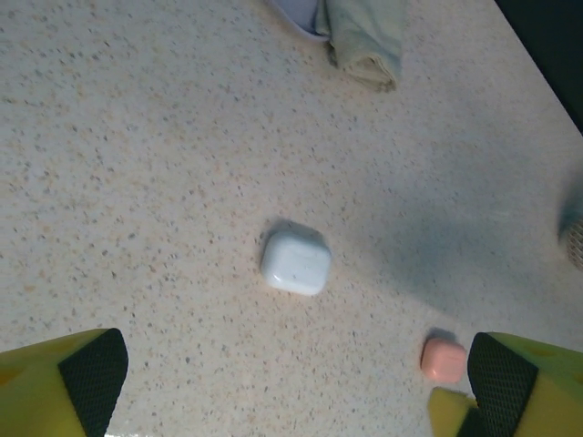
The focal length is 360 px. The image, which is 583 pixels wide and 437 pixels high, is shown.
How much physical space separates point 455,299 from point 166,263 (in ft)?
1.100

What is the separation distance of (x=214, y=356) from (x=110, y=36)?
22.8 centimetres

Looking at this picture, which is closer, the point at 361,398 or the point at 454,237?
the point at 361,398

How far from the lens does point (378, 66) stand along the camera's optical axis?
29.6cm

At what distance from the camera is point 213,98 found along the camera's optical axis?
10.14 inches

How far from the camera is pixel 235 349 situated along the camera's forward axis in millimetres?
271

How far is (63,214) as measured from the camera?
0.211 meters

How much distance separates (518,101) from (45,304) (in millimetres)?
574

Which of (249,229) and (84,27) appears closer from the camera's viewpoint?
(84,27)

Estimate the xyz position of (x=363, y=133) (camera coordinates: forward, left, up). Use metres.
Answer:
(0.334, -0.067, 0.080)

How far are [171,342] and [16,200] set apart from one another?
0.129 metres

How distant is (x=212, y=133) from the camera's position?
0.258m

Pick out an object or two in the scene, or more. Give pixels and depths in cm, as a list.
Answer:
- white case [296,260]: 27.6 cm
- pink case [443,358]: 37.3 cm

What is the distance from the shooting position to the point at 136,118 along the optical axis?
231 mm

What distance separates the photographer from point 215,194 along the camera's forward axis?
0.260 metres

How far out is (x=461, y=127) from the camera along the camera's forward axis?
41.4 cm

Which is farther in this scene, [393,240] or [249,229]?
[393,240]

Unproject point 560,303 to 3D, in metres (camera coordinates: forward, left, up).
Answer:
(0.561, -0.431, -0.137)
